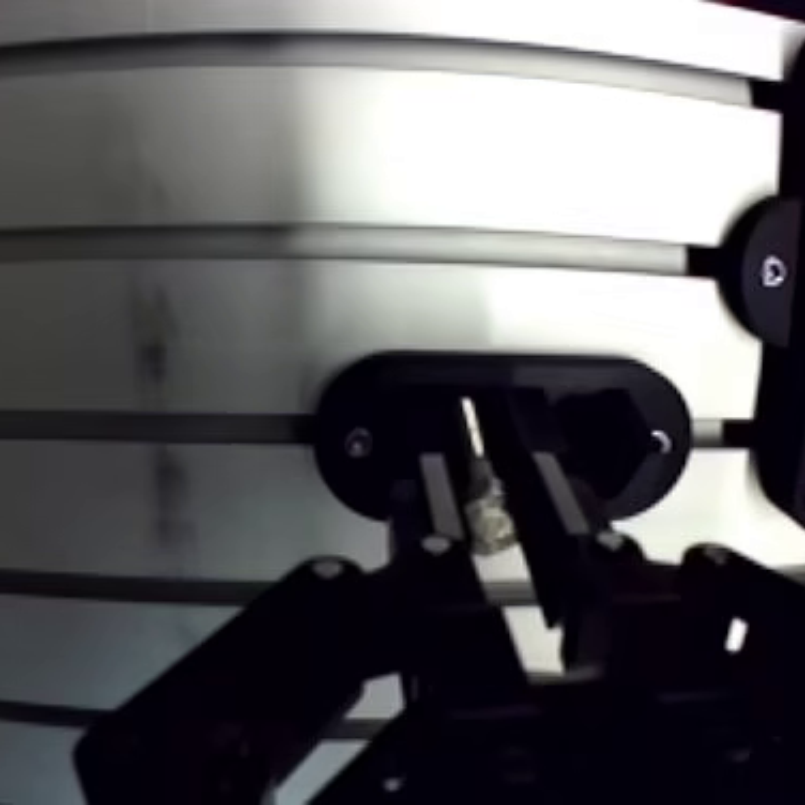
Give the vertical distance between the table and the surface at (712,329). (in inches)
0.0 inches
